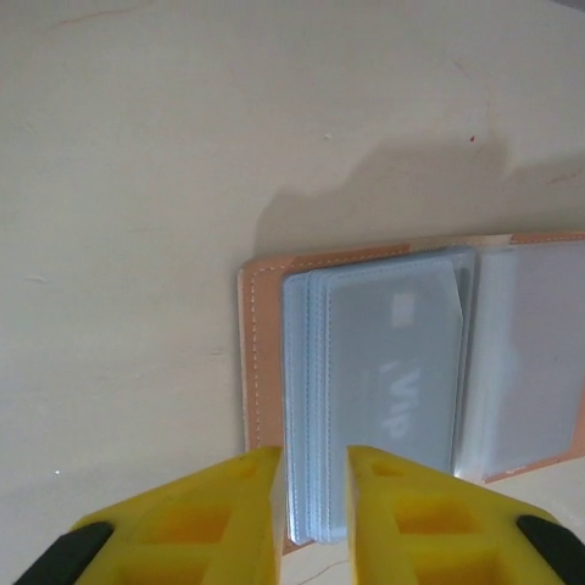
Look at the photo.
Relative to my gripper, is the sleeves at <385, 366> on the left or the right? right
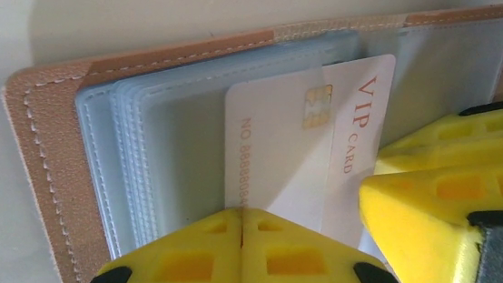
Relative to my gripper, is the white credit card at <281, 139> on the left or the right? right
